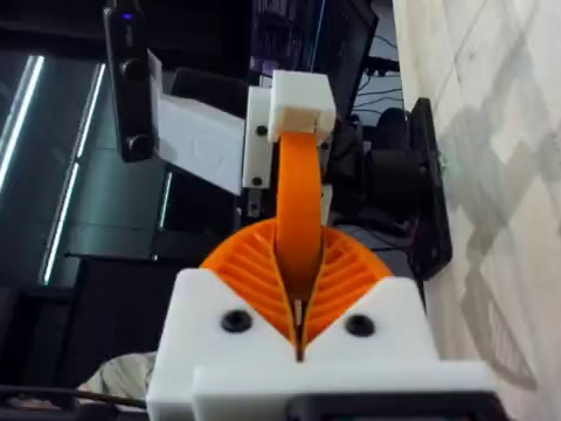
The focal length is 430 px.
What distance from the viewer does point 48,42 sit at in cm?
302.5

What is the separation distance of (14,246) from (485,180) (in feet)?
9.618

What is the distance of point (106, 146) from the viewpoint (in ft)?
10.092

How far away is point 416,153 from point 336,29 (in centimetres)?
68.7

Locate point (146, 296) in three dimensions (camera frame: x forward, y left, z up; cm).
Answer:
(181.6, 56.2, -36.1)

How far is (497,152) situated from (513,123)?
1.05 inches

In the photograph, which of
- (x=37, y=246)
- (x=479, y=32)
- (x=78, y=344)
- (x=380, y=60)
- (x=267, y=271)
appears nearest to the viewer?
(x=267, y=271)

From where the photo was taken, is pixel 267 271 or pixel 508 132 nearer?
pixel 267 271

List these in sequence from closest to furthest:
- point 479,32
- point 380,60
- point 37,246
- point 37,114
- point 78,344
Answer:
point 479,32 < point 380,60 < point 78,344 < point 37,246 < point 37,114

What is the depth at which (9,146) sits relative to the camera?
2.824 m

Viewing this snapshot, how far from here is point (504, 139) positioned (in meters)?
0.324

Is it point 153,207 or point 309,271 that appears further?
point 153,207

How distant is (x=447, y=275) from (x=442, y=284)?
1.4 cm

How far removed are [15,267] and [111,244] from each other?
1.811 feet

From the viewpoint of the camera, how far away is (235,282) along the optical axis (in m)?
0.163

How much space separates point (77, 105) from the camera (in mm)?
3046

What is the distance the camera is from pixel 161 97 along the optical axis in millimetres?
345

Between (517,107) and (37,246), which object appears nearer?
(517,107)

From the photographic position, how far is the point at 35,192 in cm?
278.6

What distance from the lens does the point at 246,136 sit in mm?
297

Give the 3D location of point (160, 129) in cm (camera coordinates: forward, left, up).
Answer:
(35.3, 9.8, 6.7)

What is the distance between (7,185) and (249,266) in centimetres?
311.7

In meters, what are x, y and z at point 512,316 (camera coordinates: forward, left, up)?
(0.294, -0.160, -0.073)
